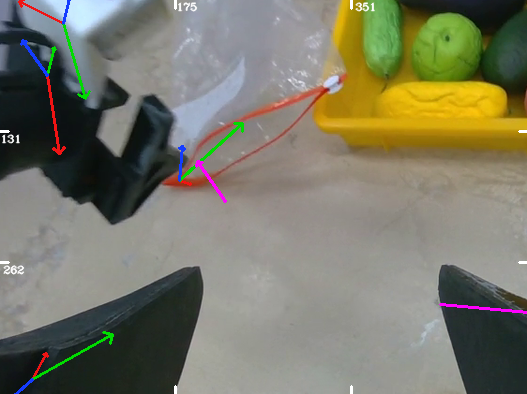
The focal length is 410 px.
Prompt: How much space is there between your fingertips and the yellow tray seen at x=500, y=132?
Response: 232 millimetres

